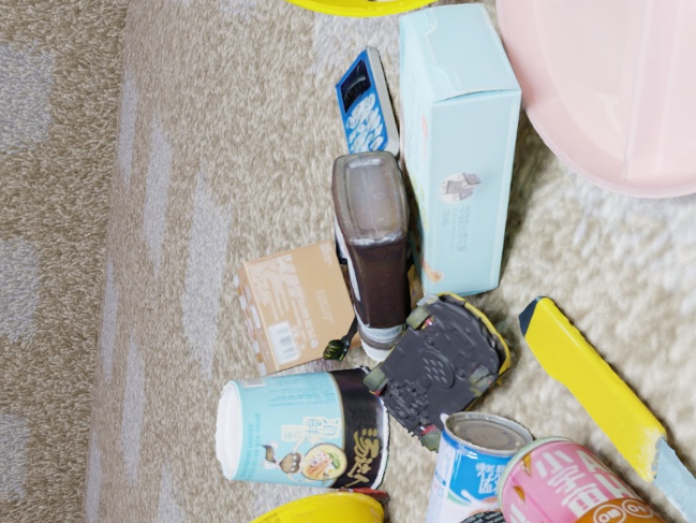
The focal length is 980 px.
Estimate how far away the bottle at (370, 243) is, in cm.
65.3
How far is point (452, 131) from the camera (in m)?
0.554
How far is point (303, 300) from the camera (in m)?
0.800
